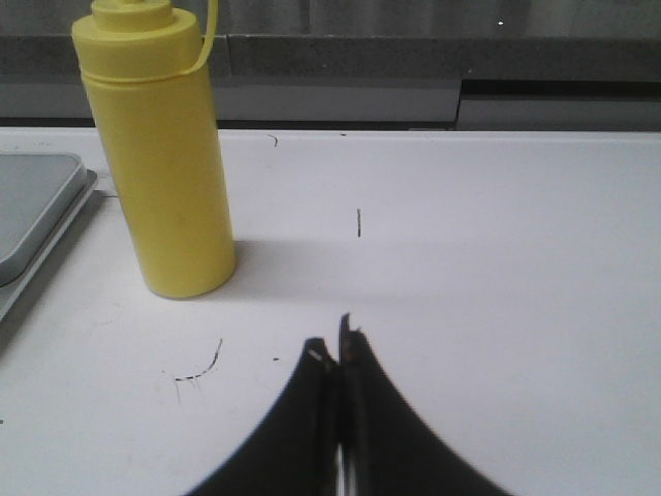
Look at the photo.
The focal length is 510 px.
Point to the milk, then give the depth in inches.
no milk visible

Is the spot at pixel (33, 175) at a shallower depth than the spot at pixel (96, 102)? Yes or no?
no

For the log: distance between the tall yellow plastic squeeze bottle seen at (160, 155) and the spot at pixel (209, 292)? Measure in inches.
4.1

